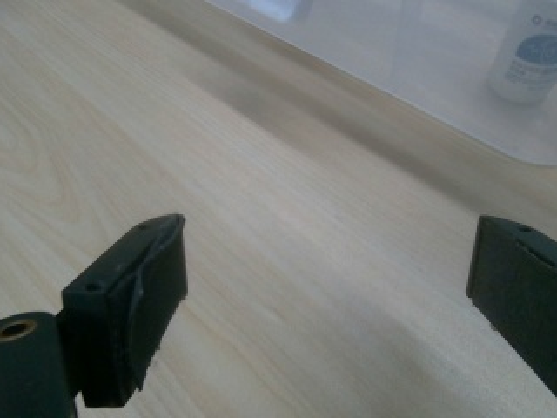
**camera to point 352,206 distance pls
Answer in mm. Number only.**
165

**which one closer to camera, point 91,248 or point 157,98?**
point 91,248

**Estimate the distance between the camera and point 441,51. Answer in mm. Number only.**
204

**which one closer to camera, point 61,190 or point 253,253?**
point 253,253

**What is the distance between the camera and point 161,291 (mm)? Number only.**
82

